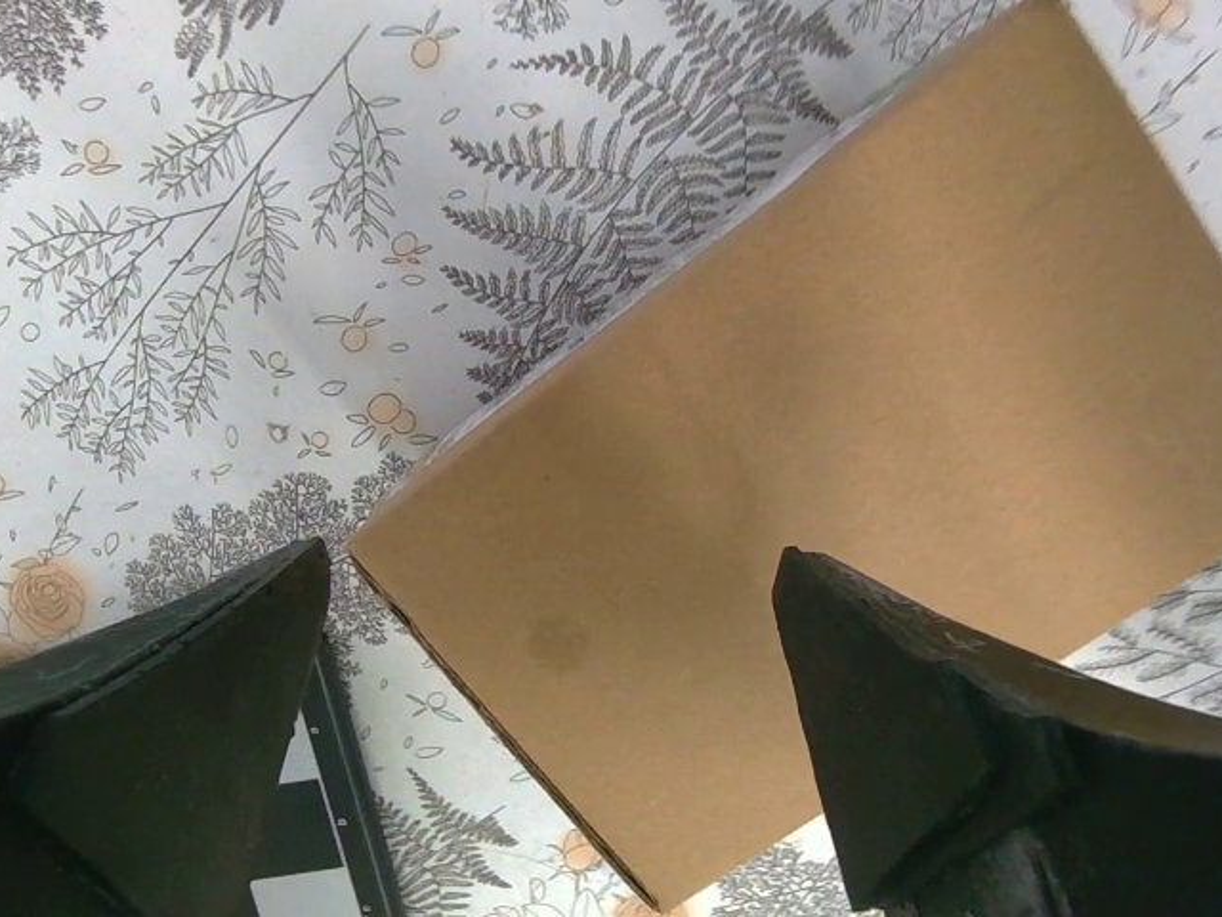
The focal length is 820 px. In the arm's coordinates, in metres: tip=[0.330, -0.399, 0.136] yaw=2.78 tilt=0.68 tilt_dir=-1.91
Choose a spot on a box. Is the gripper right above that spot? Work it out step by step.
Box: pixel (951, 383)
Going straight down, the gripper lands at: (550, 537)
Error right in the picture ≈ 0.080 m
Error up in the picture ≈ 0.032 m
Picture right, in the arm's axes = (cos(yaw), sin(yaw)) = (cos(2.78), sin(2.78)) = (-0.935, 0.354)
Picture up, in the arm's axes = (-sin(yaw), cos(yaw)) = (-0.354, -0.935)
Move = error right × picture right + error up × picture up = 0.080 × (-0.935, 0.354) + 0.032 × (-0.354, -0.935) = (-0.086, -0.002) m
Goal = tip + move = (0.330, -0.399) + (-0.086, -0.002) = (0.244, -0.401) m
Length of the move = √((-0.086)² + (-0.002)²) = 0.086 m
Lined up (within 0.02 m)? 0.086 ≥ 0.02, so no
